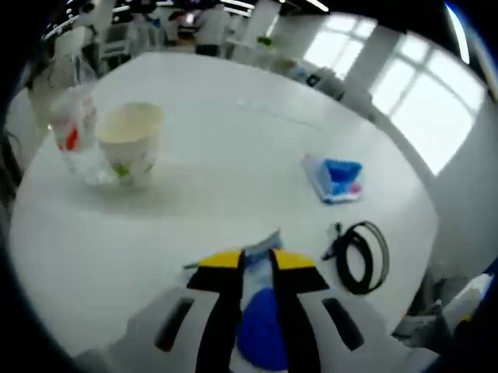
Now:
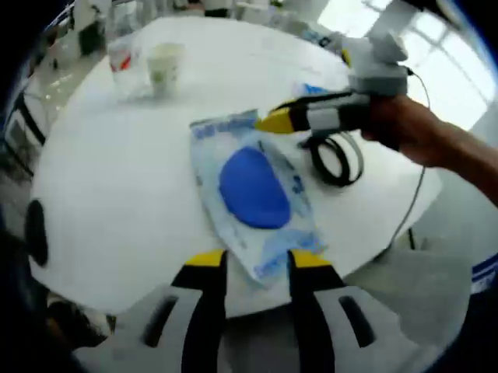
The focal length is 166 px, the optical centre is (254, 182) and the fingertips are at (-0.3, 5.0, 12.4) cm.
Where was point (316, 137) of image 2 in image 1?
[341, 237]
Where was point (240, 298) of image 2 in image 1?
out of view
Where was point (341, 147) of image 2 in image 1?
[367, 242]
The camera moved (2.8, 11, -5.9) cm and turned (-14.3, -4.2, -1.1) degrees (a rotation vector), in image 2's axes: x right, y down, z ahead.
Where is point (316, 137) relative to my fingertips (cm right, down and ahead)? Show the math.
Same point in image 1: (341, 237)
Lens distortion: too large to triangulate
Depth by eye ≈ 25.5 cm
Right of the camera ≈ 10.2 cm
Down from the camera ≈ -7.6 cm
From the fingertips = (right, down, depth) - fingertips = (10.2, -7.6, 25.5) - (-0.3, 5.0, 12.4) = (10.5, -12.6, 13.1) cm
Would closing now pinch that exact spot? no
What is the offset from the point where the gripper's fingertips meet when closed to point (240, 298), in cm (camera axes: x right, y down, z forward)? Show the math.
Same point in image 1: out of view, so can't triangulate
Depth by eye ≈ 13.9 cm
Right of the camera ≈ -1.4 cm
Down from the camera ≈ 11.8 cm
From the fingertips = (right, down, depth) - fingertips = (-1.4, 11.8, 13.9) - (-0.3, 5.0, 12.4) = (-1.1, 6.8, 1.5) cm
Would closing now pinch that exact spot? no
